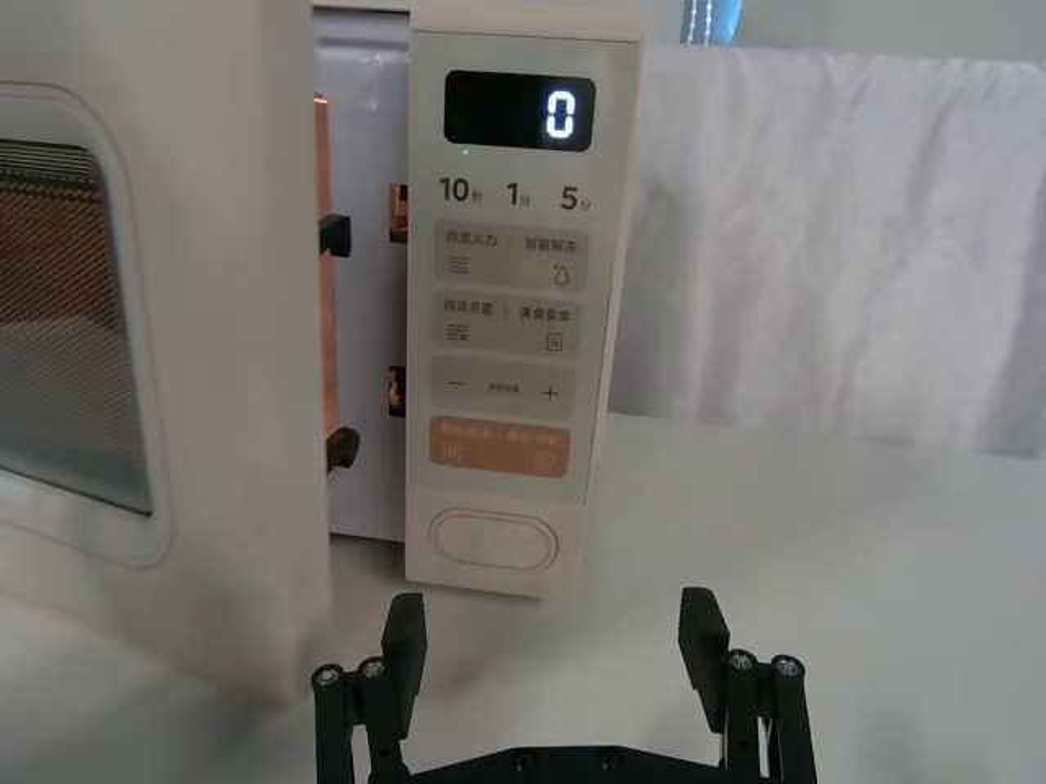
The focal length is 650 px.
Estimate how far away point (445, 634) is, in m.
0.289
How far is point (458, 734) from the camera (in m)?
0.241
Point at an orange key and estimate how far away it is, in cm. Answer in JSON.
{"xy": [499, 446], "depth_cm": 26.9}
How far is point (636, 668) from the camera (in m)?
0.279
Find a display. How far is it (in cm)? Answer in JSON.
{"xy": [518, 111], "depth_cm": 22.4}
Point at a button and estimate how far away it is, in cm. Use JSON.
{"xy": [492, 541], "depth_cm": 28.6}
